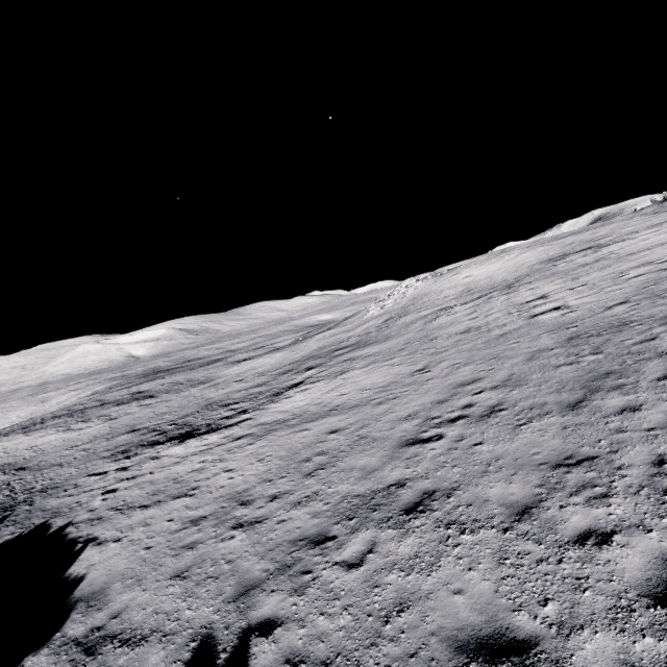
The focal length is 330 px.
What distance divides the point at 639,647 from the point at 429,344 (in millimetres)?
16058

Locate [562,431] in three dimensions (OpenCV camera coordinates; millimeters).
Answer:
(5621, 2420, 8195)

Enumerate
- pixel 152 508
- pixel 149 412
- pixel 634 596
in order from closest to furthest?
pixel 634 596, pixel 152 508, pixel 149 412

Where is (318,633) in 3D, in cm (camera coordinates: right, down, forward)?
(-25, 501, 558)

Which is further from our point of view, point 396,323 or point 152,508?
point 396,323

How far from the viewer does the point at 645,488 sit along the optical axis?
5941mm

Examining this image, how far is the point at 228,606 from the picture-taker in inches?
265

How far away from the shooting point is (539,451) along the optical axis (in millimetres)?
7820

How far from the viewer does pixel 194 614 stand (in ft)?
22.3

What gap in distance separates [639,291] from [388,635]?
17.2m

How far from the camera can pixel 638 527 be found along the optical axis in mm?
5344

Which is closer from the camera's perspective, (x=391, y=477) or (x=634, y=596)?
(x=634, y=596)

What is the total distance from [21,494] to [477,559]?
2206 cm

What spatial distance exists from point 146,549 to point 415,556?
784 cm

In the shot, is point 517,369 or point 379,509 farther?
point 517,369

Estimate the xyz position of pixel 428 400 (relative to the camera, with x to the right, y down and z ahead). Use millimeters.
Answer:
(3650, 2573, 12766)

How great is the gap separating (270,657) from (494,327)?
658 inches

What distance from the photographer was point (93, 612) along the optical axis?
7.70 meters

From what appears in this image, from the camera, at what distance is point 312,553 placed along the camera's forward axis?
7.38 meters

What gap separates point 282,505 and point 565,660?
6.97 metres

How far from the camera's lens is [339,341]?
108ft

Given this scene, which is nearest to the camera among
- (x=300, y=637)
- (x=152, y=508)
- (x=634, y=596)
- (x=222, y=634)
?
(x=634, y=596)

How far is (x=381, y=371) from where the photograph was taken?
18.4m
